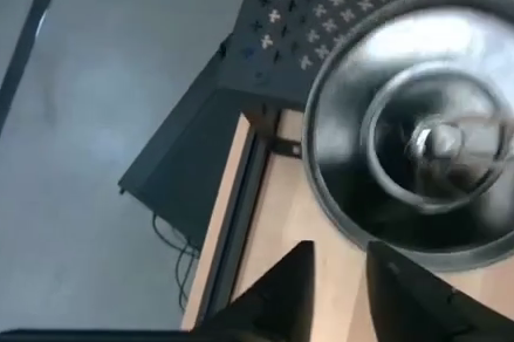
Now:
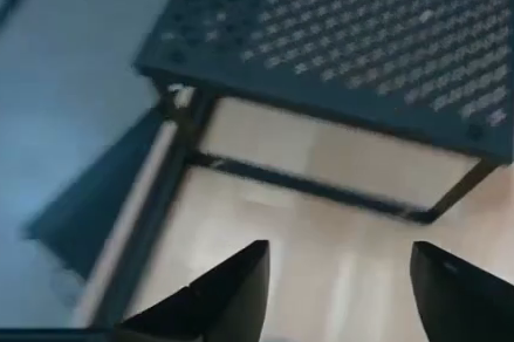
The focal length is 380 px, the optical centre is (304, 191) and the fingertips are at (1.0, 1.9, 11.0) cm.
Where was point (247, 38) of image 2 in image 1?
[304, 41]
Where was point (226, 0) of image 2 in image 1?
out of view
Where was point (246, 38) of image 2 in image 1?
[302, 41]
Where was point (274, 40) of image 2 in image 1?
[331, 40]
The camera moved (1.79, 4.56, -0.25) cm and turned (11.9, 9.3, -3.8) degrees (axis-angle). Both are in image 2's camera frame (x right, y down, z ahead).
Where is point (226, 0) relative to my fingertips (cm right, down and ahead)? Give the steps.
Same point in image 1: out of view, so can't triangulate
Depth: about 23.2 cm
Right of the camera = (x - centre x) * depth / focal length = (226 - 304) * 23.2 / 380 = -4.8 cm
Down from the camera = (y - centre y) * depth / focal length = (0 - 191) * 23.2 / 380 = -11.7 cm
From the fingertips = (right, down, depth) - fingertips = (-4.8, -11.7, 23.2) - (1.0, 1.9, 11.0) = (-5.8, -13.6, 12.2) cm
Between the fingers? no
